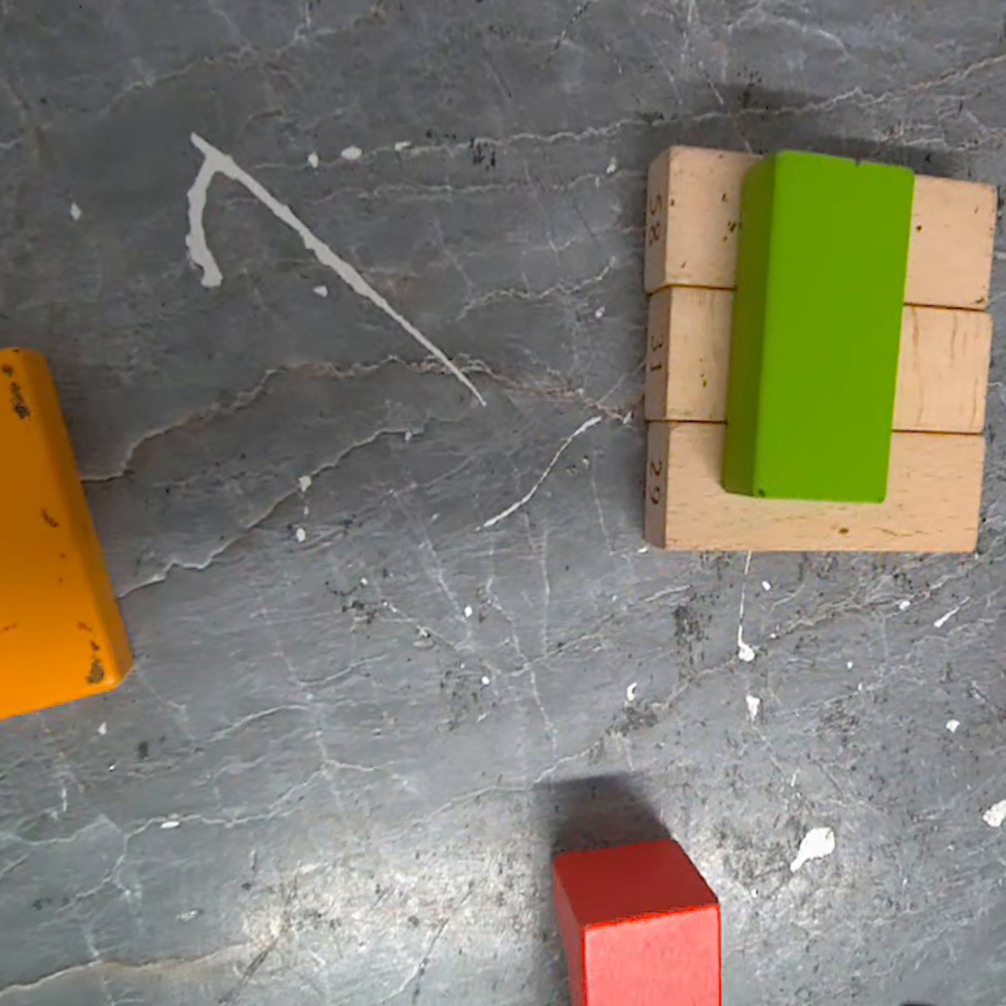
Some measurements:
To crop away whatever lies beyond the tan block at (941, 366), on the side opposite the orange-red block at (637, 910), which edge of the image would you trim, right or left?
=> right
Which arrow key, left or right, moves a cursor on this image from the tan block at (941, 366) toward the orange-red block at (637, 910)?
=> left
If you swept your gaze across the photo from one side edge to the other, which edge, right or left, should you start from to reach the green block at (829, 209) as late as possible?
=> left
